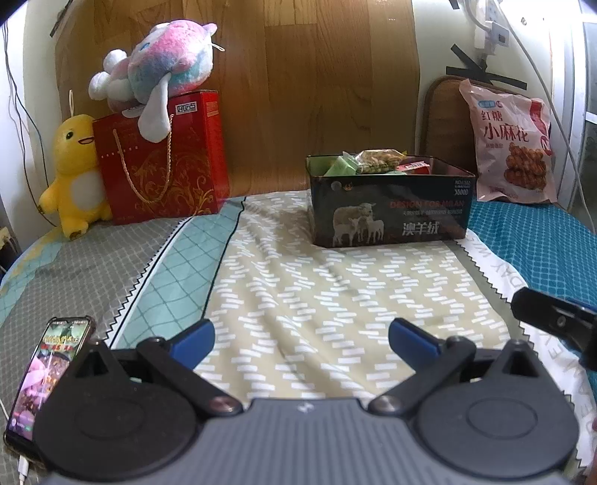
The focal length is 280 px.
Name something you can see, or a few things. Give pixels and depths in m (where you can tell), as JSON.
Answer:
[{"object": "phone", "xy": [45, 373]}, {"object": "red gift bag", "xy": [161, 164], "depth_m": 0.358}, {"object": "snack box", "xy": [388, 202], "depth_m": 0.279}]

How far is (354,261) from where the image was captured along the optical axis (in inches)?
10.85

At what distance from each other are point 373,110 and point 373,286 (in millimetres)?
337

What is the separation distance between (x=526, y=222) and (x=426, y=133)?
0.244 m

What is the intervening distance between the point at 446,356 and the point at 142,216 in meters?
0.461

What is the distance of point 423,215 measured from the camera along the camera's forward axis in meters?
0.290

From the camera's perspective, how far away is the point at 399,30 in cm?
33.2

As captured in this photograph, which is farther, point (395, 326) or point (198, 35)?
point (198, 35)

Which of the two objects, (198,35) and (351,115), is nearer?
(198,35)

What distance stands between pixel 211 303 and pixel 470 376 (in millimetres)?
207

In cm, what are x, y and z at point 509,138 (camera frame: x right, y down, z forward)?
(35.4, -20.2, 35.5)

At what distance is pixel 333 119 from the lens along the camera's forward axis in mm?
435

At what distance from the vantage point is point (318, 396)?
0.158m

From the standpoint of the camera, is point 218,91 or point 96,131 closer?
point 96,131

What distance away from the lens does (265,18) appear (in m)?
0.325

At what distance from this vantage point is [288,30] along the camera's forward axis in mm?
340

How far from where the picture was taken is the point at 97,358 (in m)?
0.070

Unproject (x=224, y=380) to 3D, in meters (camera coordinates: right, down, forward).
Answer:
(-0.055, 0.085, 0.168)
